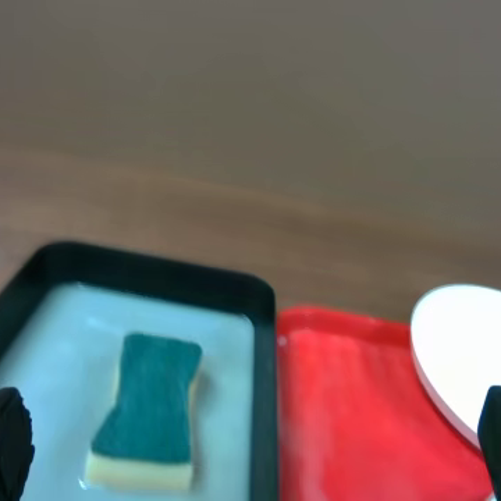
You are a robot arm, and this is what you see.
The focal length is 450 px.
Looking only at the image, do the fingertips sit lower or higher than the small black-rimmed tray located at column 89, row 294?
The fingertips are lower in the image.
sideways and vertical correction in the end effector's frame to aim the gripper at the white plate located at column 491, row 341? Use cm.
In the end effector's frame, pointing the fingers straight at the white plate located at column 491, row 341 calls for a shift of 21.3 centimetres to the right and 17.8 centimetres down.
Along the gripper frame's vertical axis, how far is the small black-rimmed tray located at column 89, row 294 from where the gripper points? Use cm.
The up/down move of the end effector in its own frame that lines it up with the small black-rimmed tray located at column 89, row 294 is 12.1 centimetres down.
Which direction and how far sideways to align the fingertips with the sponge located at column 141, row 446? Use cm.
The sideways correction needed to align the end effector with the sponge located at column 141, row 446 is 5.9 centimetres to the left.
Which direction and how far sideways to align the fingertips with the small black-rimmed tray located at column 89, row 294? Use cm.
The sideways correction needed to align the end effector with the small black-rimmed tray located at column 89, row 294 is 13.5 centimetres to the left.
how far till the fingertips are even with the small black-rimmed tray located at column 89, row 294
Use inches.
Along the gripper's pointing direction, the small black-rimmed tray located at column 89, row 294 lies ahead of the fingertips by 9.6 inches.
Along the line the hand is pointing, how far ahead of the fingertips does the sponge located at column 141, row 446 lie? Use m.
The sponge located at column 141, row 446 lies ahead of the gripper tips, along the gripper axis, by 0.096 metres.
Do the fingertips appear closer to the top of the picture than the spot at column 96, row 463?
Yes.
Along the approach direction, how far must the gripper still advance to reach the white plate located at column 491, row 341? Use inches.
The white plate located at column 491, row 341 lies ahead of the gripper tips, along the gripper axis, by 10.1 inches.
